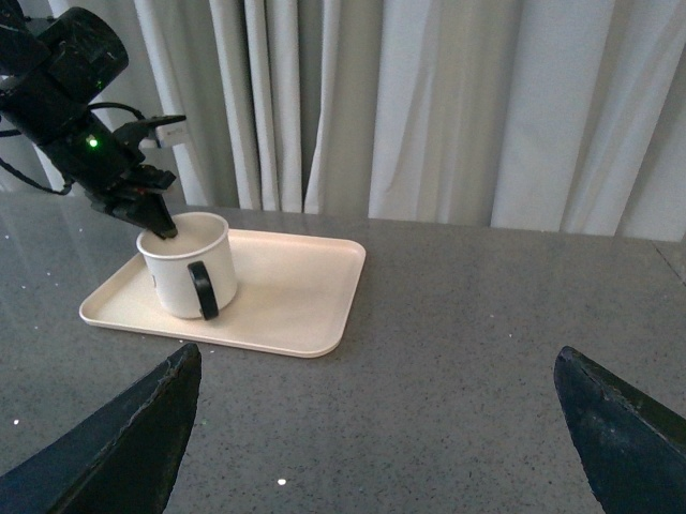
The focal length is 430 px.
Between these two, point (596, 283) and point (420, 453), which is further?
point (596, 283)

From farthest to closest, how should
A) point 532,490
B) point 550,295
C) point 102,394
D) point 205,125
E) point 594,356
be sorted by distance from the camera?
point 205,125, point 550,295, point 594,356, point 102,394, point 532,490

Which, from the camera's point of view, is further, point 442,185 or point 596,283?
point 442,185

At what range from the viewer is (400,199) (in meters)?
0.653

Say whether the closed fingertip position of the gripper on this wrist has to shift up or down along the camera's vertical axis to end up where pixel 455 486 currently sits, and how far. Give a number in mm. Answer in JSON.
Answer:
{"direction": "down", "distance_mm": 145}

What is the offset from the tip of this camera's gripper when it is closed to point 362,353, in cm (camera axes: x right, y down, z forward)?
(1.2, 7.1, 33.3)

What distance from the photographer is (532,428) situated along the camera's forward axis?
0.356 m

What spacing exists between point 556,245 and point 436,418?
0.375 meters

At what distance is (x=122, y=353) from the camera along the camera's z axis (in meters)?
0.439

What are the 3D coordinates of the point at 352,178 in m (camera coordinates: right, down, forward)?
(0.014, -0.133, 0.675)

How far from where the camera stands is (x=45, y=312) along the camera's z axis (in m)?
0.498

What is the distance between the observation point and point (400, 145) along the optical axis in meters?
0.588

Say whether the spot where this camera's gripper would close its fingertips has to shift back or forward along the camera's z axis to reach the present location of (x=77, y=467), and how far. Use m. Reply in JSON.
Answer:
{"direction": "back", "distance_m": 0.038}

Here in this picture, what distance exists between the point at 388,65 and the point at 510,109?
0.170m

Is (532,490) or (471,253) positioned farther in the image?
(471,253)

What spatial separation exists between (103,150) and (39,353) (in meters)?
0.230

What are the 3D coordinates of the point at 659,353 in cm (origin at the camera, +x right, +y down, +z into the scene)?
(32.1, 9.3, 42.9)

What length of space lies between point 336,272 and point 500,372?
240 mm

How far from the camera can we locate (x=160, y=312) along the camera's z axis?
49.4 centimetres

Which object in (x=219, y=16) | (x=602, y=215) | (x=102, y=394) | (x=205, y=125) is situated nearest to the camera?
(x=102, y=394)

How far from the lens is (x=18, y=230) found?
0.673m

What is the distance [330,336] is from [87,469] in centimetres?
39.8

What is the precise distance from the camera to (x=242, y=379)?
40.6 cm

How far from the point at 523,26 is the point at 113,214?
507 millimetres

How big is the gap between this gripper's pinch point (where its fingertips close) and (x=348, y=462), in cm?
26.9

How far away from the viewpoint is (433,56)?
51.4cm

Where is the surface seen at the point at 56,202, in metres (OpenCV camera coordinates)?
(-0.520, -0.107, 0.766)
